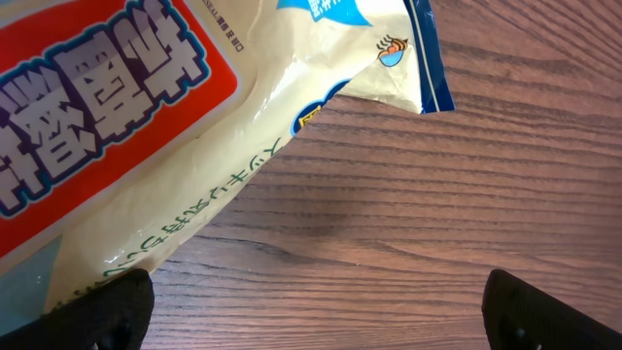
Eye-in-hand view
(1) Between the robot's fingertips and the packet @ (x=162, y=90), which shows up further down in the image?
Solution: the robot's fingertips
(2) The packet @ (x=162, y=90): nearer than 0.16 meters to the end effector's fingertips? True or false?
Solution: true
